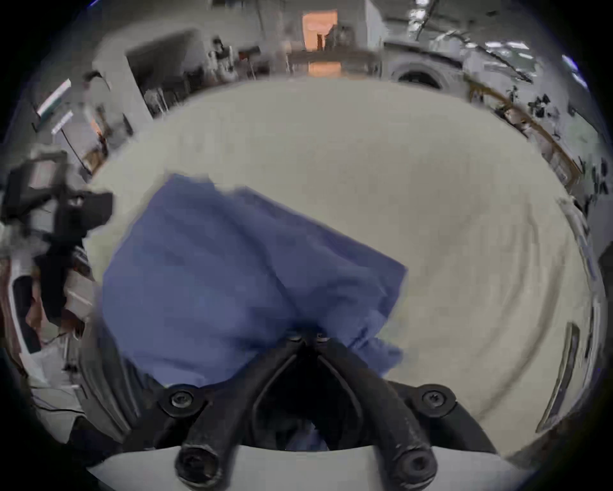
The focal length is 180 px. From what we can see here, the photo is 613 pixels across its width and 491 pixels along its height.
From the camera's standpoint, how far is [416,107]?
28.2 cm

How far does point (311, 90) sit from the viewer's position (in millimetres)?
336

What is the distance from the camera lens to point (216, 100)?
1.266 ft

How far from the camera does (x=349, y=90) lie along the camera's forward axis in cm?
32.7
